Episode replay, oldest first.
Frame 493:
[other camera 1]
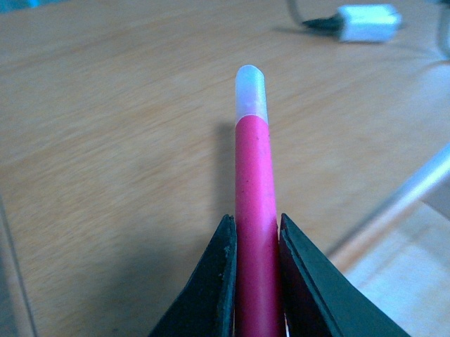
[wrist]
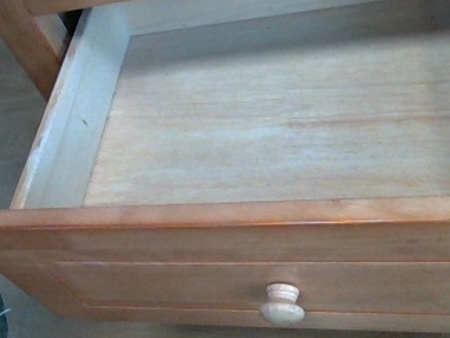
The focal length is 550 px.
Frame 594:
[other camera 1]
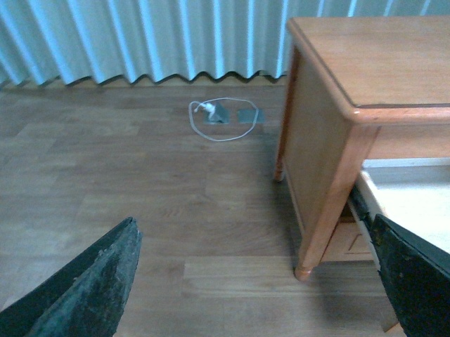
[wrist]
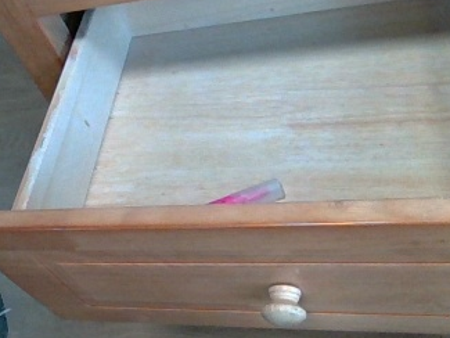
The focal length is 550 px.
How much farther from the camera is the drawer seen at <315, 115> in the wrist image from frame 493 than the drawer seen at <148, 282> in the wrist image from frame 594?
9.3 centimeters

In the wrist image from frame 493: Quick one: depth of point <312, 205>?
26.2 centimeters

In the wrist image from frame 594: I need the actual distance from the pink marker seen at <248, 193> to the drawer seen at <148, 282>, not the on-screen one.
9.9 centimeters

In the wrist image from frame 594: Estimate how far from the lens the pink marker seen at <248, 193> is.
39.2 centimeters

